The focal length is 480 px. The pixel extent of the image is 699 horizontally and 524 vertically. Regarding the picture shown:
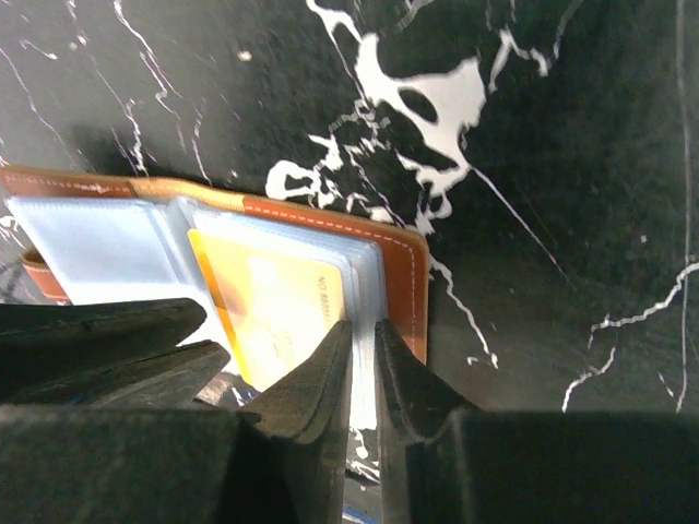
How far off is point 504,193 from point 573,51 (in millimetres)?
33

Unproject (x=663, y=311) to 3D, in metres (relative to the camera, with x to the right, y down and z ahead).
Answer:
(0.073, 0.011, 0.106)

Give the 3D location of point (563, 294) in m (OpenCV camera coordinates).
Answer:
(0.053, 0.008, 0.116)

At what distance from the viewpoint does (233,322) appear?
179mm

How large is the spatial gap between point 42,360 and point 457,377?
0.13 m

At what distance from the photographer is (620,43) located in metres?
0.07

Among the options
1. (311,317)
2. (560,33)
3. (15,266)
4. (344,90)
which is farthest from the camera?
(15,266)

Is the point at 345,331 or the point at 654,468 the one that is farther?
the point at 345,331

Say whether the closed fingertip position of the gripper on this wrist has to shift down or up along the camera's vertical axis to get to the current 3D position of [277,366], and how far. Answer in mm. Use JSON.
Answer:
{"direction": "down", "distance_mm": 20}

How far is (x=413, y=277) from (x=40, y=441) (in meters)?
0.11

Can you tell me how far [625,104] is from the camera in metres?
0.08

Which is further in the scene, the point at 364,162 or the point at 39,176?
the point at 39,176

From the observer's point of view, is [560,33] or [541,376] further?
[541,376]

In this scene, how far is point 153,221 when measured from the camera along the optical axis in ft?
0.52

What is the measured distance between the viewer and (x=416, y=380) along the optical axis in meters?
0.09

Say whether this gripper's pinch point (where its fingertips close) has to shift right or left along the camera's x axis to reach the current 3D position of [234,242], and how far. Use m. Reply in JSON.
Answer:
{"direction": "left", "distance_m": 0.040}

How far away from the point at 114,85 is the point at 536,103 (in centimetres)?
11.7

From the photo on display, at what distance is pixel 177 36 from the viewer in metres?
0.12

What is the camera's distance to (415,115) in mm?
101

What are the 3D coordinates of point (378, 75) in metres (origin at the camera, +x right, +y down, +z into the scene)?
(0.006, -0.039, 0.099)

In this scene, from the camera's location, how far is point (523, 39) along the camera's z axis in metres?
0.08

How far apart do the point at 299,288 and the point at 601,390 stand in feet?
0.31

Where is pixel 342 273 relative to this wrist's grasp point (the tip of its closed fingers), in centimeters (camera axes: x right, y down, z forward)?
(-0.6, -1.7, -1.2)

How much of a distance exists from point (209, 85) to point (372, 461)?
20.7 cm

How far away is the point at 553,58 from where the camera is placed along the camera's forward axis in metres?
0.08

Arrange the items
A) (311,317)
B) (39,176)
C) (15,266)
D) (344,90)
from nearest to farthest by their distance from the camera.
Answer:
1. (344,90)
2. (311,317)
3. (39,176)
4. (15,266)

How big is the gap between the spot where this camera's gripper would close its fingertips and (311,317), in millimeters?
18
